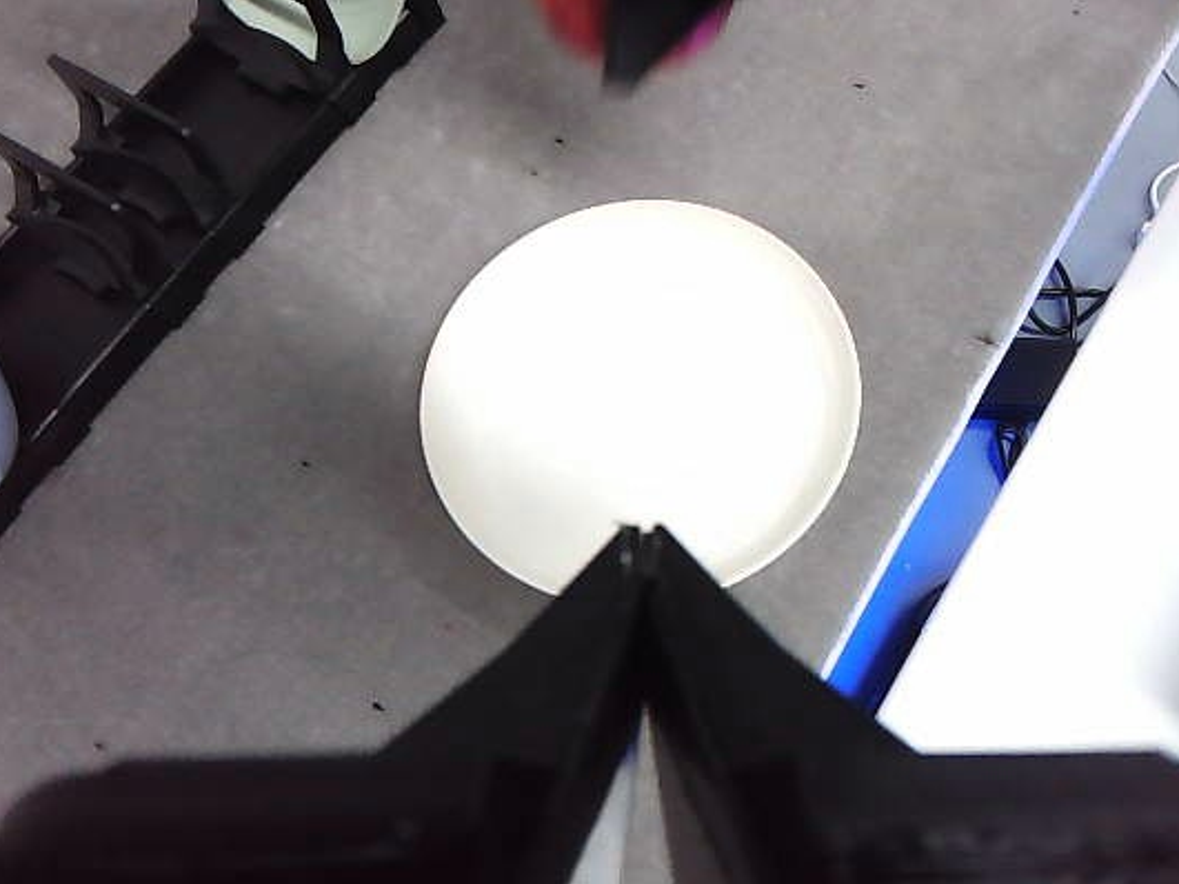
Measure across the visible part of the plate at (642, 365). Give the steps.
Physical size ≈ 20.4 cm
Edge pixels: (419, 405), (861, 382)
Size in pixels = √((861 - 419)² + (405 - 382)²) = 443 px
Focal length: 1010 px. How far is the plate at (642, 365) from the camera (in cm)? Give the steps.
Depth = focal length · physical size / size in pixels = 1010 · 20.4 / 443 = 46.5 cm
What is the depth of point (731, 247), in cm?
49.1
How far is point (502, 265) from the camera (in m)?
0.500
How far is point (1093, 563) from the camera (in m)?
0.422
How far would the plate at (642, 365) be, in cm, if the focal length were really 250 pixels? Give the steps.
Depth = focal length · physical size / size in pixels = 250 · 20.4 / 443 = 11.5 cm
